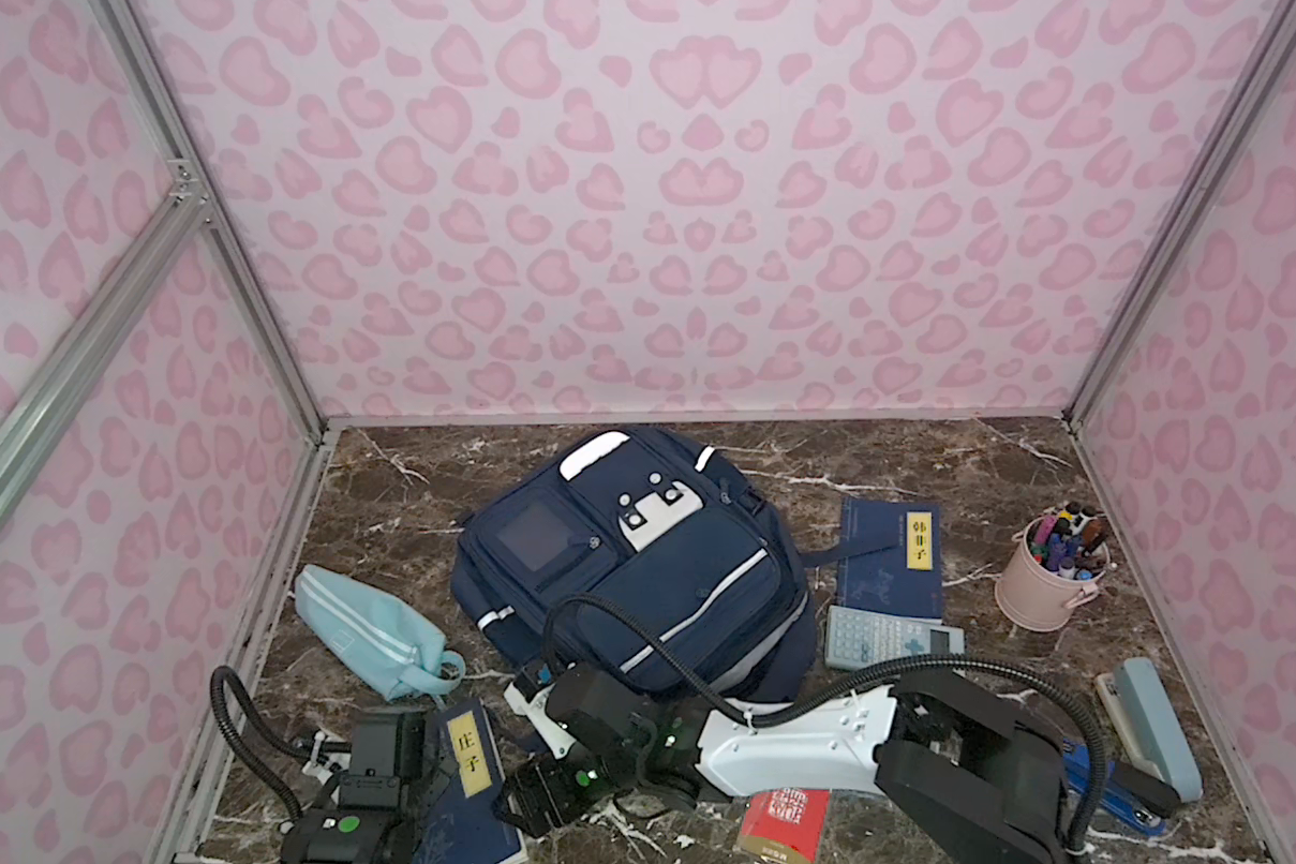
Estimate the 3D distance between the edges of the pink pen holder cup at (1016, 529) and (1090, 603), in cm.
11.5
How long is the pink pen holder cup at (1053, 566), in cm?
16.5
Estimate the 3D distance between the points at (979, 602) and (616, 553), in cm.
46.6
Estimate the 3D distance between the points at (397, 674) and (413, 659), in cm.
2.7
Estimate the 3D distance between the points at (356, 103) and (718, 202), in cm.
43.4
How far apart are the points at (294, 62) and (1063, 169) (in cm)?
89.6
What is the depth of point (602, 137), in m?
0.941
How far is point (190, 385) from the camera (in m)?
0.981
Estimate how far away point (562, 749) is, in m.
0.769
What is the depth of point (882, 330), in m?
1.156
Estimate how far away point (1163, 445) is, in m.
1.086
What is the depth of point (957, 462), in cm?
117.9
